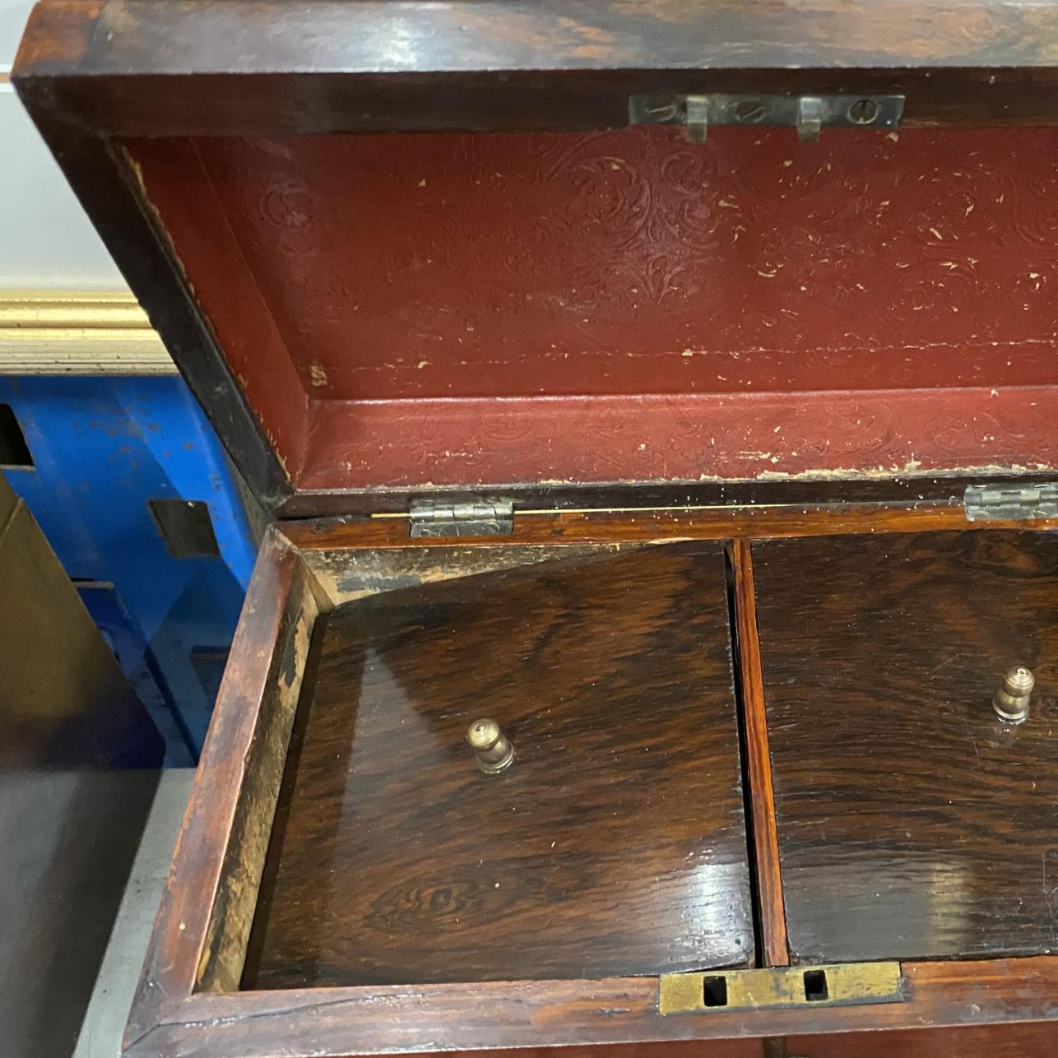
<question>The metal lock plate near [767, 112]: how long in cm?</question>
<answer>4.0 centimetres</answer>
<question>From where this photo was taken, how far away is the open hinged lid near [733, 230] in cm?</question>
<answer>28.5 centimetres</answer>
